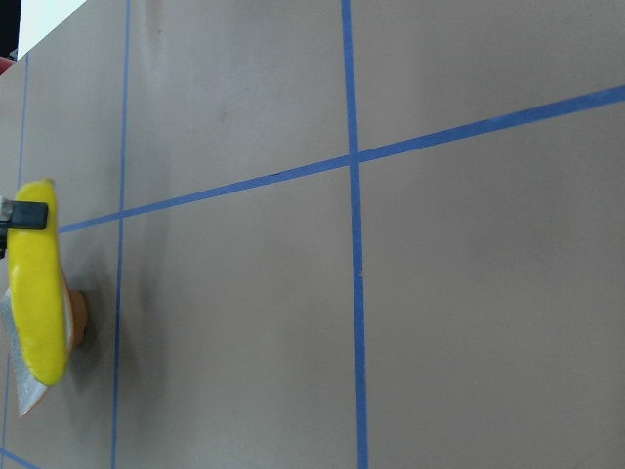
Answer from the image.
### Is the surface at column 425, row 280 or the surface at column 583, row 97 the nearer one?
the surface at column 583, row 97

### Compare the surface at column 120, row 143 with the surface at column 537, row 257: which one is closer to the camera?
the surface at column 537, row 257

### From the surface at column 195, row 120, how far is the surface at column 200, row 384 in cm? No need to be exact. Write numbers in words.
thirty-one centimetres

